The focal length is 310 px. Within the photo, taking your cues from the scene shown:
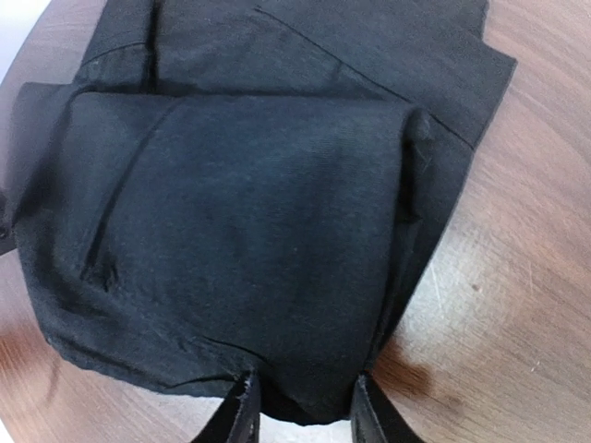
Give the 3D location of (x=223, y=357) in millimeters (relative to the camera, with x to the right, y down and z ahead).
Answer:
(-27, 49, 102)

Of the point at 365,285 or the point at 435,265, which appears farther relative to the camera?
the point at 435,265

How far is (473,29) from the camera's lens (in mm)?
113

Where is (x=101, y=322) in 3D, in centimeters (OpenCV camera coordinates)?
(-9.4, 4.8, 12.2)

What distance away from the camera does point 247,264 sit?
0.302 feet

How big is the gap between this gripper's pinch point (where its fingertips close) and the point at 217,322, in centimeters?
3.6

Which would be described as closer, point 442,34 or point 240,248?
point 240,248

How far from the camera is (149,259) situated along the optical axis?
0.100 metres

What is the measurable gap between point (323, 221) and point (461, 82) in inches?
3.38

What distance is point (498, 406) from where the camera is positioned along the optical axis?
0.095 m

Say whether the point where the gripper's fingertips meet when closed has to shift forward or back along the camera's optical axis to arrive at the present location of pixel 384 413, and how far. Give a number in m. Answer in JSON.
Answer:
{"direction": "back", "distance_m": 0.027}

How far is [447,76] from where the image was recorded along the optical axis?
0.364 feet

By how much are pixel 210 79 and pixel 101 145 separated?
6.2 centimetres

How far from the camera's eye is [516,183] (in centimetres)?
10.7

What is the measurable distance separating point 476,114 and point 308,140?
0.073 m

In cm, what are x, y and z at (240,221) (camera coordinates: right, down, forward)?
(-1.8, 0.0, 9.3)

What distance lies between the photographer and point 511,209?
10.6 cm

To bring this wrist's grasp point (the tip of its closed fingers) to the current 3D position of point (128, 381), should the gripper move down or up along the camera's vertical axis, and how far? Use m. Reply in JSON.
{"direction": "down", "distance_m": 0.030}

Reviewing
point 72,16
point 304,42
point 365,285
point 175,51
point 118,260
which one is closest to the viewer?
point 365,285

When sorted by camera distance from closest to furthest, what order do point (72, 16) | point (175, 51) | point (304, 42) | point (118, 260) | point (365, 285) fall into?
point (365, 285)
point (118, 260)
point (304, 42)
point (175, 51)
point (72, 16)

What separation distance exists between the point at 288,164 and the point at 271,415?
0.092 metres

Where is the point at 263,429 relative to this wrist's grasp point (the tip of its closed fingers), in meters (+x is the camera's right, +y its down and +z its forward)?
(-0.018, 0.041, 0.028)

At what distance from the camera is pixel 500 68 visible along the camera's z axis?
0.105 m

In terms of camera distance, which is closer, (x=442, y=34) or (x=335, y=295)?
(x=335, y=295)

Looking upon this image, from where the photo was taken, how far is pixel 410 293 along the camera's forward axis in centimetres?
11.0

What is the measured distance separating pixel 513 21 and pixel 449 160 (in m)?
0.098

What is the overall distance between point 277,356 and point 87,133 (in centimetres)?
13.5
